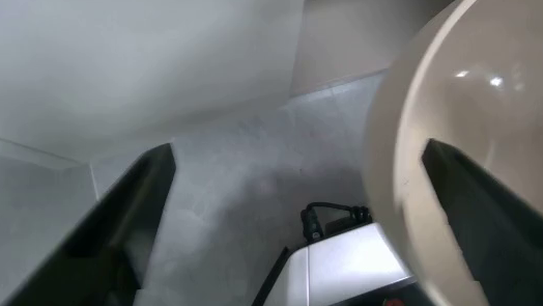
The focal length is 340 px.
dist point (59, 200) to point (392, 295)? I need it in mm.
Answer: 556
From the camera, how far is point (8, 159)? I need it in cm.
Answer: 47.9
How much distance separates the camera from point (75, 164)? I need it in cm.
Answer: 60.5
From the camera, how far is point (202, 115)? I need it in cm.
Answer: 56.4
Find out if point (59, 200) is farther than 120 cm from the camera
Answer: no
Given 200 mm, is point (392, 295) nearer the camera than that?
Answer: no
